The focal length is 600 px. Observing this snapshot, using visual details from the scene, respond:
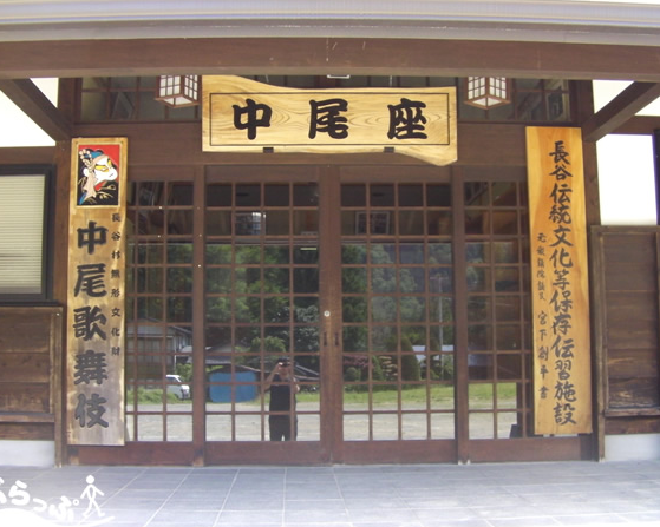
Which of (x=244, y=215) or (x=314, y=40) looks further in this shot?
(x=244, y=215)

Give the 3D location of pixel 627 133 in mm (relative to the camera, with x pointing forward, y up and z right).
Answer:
(6149, 1320, 3024)

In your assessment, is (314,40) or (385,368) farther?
(385,368)

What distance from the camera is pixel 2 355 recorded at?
571 cm

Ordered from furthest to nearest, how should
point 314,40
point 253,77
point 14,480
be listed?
point 253,77
point 14,480
point 314,40

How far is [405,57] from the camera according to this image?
14.2 feet

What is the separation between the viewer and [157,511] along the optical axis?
4473 millimetres

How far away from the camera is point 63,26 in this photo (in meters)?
4.02

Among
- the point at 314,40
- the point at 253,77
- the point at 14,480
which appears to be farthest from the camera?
the point at 253,77

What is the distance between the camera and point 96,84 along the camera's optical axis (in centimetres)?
606

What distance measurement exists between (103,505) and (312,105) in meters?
3.85

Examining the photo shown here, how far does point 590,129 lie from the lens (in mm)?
5872

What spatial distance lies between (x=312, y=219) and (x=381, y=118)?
1.20 meters

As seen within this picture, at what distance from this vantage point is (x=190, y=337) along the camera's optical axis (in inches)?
231

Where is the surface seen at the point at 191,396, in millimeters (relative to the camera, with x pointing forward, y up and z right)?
(5808, -1303, -1349)

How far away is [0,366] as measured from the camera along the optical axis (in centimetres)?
571

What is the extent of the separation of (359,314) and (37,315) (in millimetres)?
3117

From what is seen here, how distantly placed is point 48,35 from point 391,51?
7.74 ft

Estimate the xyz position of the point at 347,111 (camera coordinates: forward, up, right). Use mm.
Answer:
(5635, 1428, 166)

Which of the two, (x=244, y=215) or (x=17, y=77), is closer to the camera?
(x=17, y=77)

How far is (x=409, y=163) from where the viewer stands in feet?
19.8

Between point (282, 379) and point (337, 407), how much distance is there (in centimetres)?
60

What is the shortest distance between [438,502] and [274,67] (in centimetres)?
355
